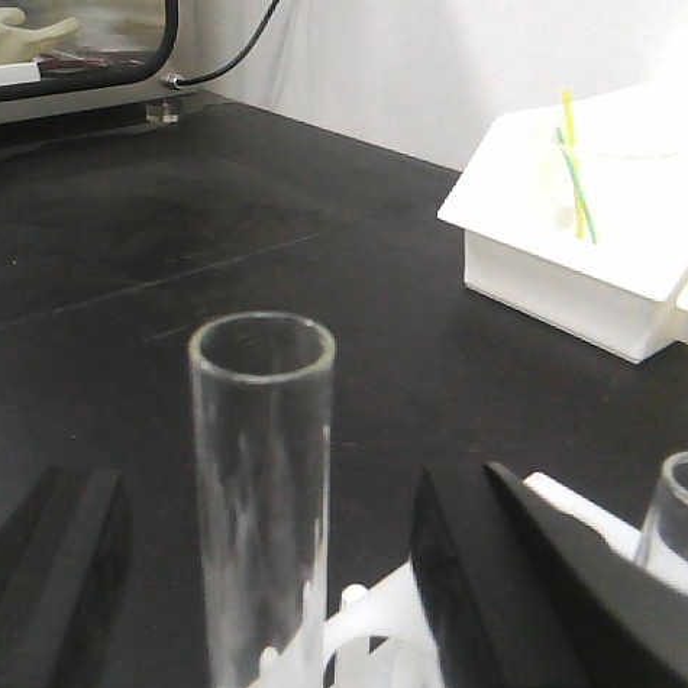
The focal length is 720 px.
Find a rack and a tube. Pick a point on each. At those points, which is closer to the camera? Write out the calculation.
Rack: at (390, 616), depth ≈ 15.7 cm
Tube: at (259, 420), depth ≈ 10.8 cm
Depths: 10.8 < 15.7
Closer to the camera: tube
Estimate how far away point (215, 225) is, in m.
0.660
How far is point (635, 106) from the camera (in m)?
0.556
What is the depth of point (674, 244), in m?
0.379
